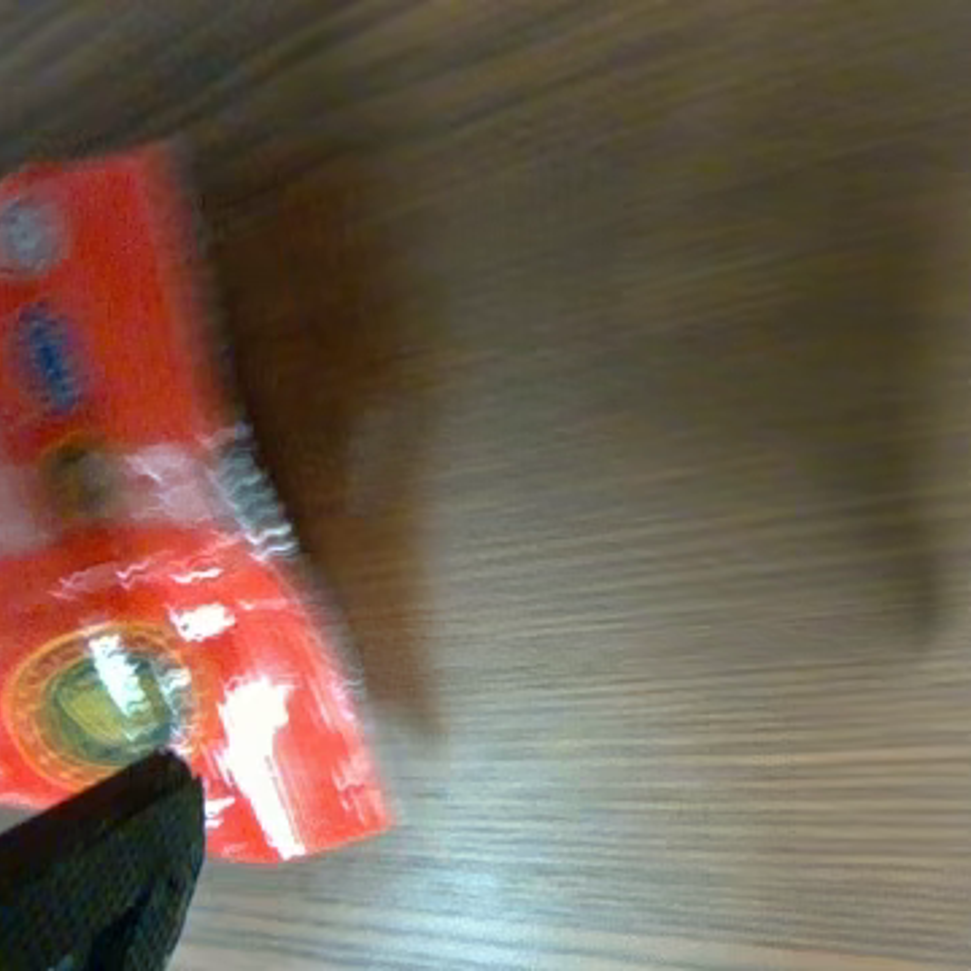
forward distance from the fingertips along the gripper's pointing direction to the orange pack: 36 mm
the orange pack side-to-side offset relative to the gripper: left 85 mm
